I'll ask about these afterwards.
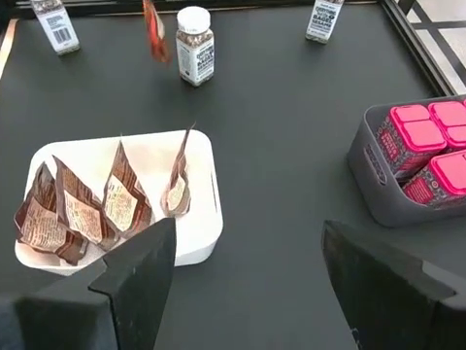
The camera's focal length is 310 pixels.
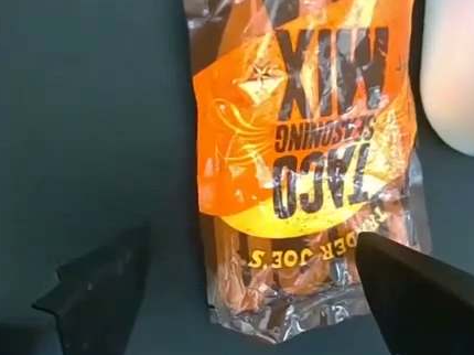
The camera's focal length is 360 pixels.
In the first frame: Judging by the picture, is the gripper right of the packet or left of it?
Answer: right
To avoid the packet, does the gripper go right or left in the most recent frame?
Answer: left
